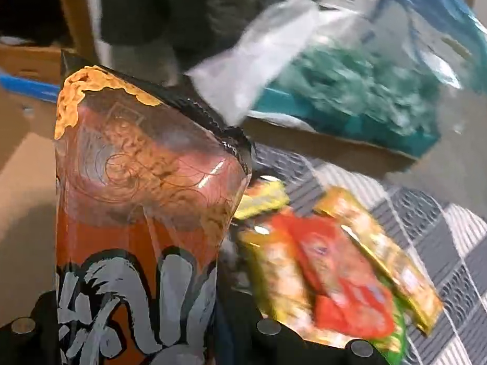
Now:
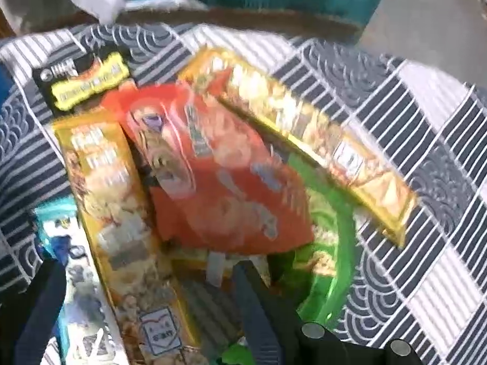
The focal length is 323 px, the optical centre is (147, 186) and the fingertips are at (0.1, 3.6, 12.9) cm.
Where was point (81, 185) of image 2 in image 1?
[273, 288]
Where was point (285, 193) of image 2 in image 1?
[386, 303]
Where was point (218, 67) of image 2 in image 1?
[343, 205]
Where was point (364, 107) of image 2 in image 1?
[419, 239]
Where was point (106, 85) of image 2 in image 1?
[271, 206]
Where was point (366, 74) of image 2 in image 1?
[424, 214]
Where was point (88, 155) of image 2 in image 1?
[277, 267]
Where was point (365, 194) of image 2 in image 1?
[415, 302]
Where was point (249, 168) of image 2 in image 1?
[367, 285]
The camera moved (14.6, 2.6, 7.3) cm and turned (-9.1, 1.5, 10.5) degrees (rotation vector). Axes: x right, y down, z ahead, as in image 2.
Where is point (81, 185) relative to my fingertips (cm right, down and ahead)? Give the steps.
Same point in image 1: (273, 288)
Lens distortion: too large to triangulate
Depth by eye ~ 18.1 cm
Right of the camera = (x - centre x) * depth / focal length = (81 - 147) * 18.1 / 323 = -3.7 cm
Down from the camera = (y - centre y) * depth / focal length = (185 - 186) * 18.1 / 323 = -0.1 cm
Offset = (right, down, depth) - fingertips = (-3.7, -0.1, 18.1) - (0.1, 3.6, 12.9) = (-3.8, -3.7, 5.2) cm
If I closed now, would that point be between the fingertips? no
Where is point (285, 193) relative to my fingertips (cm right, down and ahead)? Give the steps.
Same point in image 1: (386, 303)
Lens distortion: too large to triangulate
Depth by eye ~ 15.6 cm
Right of the camera ~ 7.2 cm
Down from the camera ~ 0.4 cm
Offset = (right, down, depth) - fingertips = (7.2, 0.4, 15.6) - (0.1, 3.6, 12.9) = (7.1, -3.2, 2.7) cm
If I closed now, would that point be between the fingertips? no
